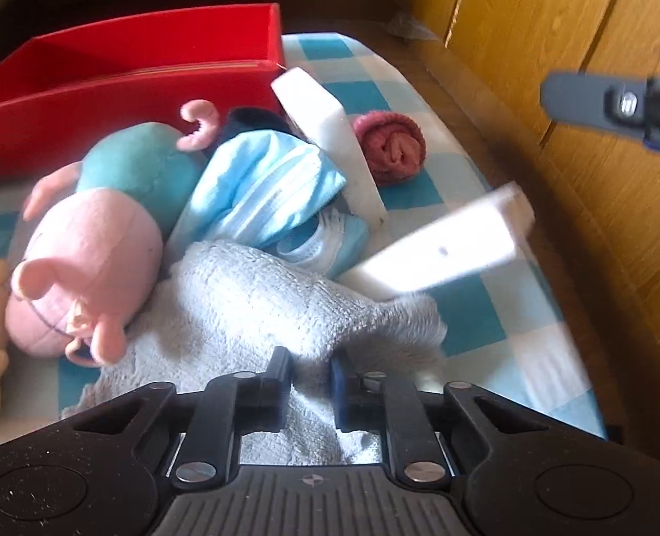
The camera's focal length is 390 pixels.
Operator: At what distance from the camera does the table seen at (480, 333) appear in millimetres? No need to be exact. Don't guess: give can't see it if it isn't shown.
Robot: 228
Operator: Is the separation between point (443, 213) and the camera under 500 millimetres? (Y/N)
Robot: Y
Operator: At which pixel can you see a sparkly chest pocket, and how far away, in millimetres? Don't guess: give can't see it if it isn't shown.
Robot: can't see it
